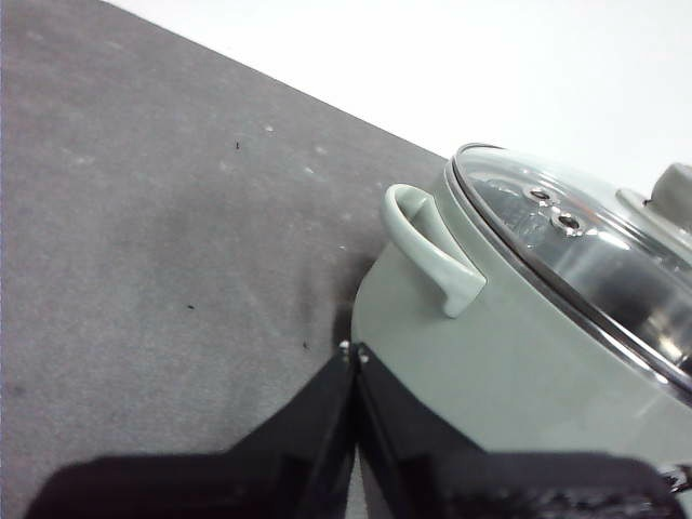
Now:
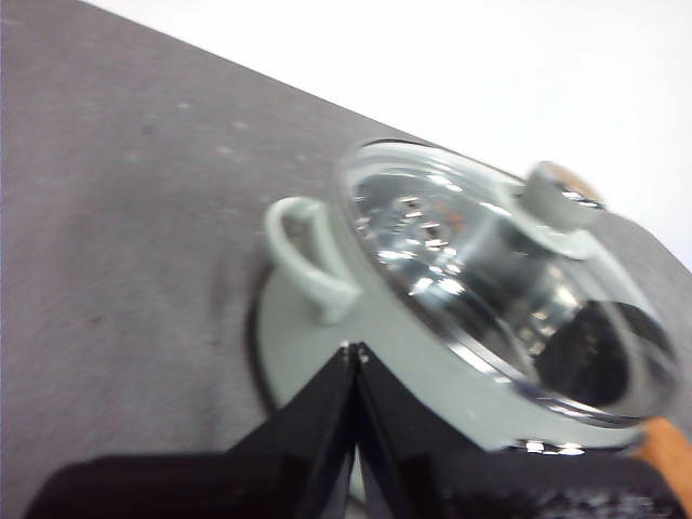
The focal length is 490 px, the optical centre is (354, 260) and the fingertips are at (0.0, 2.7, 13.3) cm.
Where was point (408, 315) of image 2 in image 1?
[555, 302]
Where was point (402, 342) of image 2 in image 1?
[542, 334]
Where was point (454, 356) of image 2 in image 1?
[608, 349]
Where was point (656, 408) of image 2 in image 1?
out of view
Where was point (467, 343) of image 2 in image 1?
[619, 336]
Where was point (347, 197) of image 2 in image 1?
[466, 184]
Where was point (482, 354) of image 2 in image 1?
[636, 349]
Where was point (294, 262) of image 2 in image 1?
[418, 239]
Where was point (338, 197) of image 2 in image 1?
[455, 185]
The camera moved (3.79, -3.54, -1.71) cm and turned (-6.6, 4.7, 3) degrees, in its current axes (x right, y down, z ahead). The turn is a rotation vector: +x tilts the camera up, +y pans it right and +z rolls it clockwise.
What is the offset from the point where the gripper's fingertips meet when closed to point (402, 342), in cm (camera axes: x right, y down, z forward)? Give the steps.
In image 1: (542, 334)
Lens distortion: small
With the camera's turn undone = (542, 334) rotated by (6.6, -4.7, -3) degrees = (498, 267)
Parallax in x = 498 − 402 = 96 px
Pixels from centre = 498 − 354 = 144 px
Depth = (focal length × move right − pixels from centre × move ahead) / parallax = (490 × 3.79 − 144 × (-1.71)) / 96 = (1857.1 − (-246.24)) / 96 = 2103.34 / 96 = 21.9 cm
Right of the camera = (x − centre x) × depth / focal length = (402 − 354) × 21.9 / 490 = 2.1 cm
Down from the camera = (y − centre y) × depth / focal length = (342 − 260) × 21.9 / 490 = 3.7 cm
Offset = (right, down, depth) − fingertips = (2.1, 3.7, 21.9) − (0.0, 2.7, 13.3) = (2.1, 1.0, 8.6) cm
Between the fingers? no
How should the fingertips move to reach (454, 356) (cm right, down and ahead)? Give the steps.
In image 1: (608, 349)
Lens distortion: small
With the camera's turn undone = (608, 349) rotated by (6.6, -4.7, -3) degrees = (559, 278)
Parallax in x = 559 − 454 = 105 px
Pixels from centre = 559 − 354 = 205 px
Depth = (focal length × move right − pixels from centre × move ahead) / parallax = (490 × 3.79 − 205 × (-1.71)) / 105 = (1857.1 − (-350.55)) / 105 = 2207.65 / 105 = 21.0 cm
Right of the camera = (x − centre x) × depth / focal length = (454 − 354) × 21.0 / 490 = 4.3 cm
Down from the camera = (y − centre y) × depth / focal length = (356 − 260) × 21.0 / 490 = 4.1 cm
Offset = (right, down, depth) − fingertips = (4.3, 4.1, 21.0) − (0.0, 2.7, 13.3) = (4.3, 1.4, 7.7) cm
Between the fingers? no
